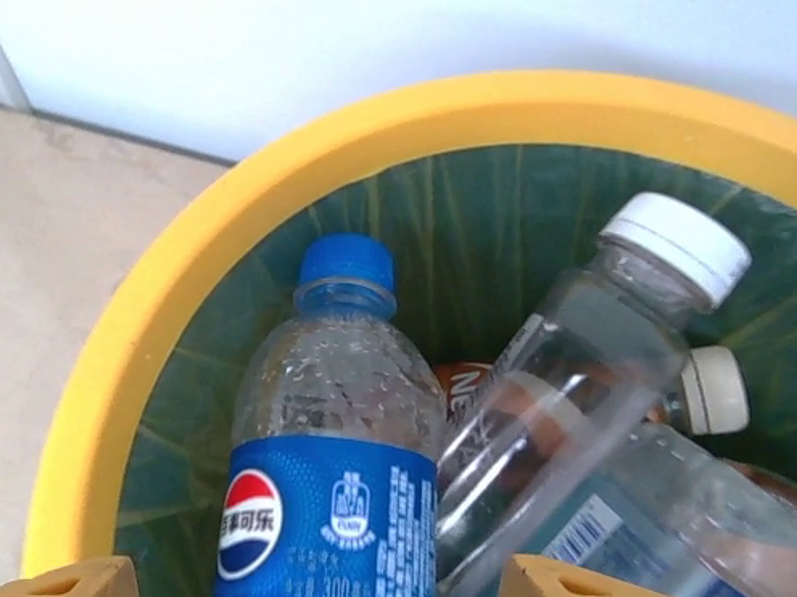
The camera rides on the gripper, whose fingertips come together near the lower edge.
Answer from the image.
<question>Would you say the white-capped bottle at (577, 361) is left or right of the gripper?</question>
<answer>Right, as far as I can tell.</answer>
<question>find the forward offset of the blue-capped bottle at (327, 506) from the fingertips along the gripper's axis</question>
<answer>I'd say 5 cm.</answer>
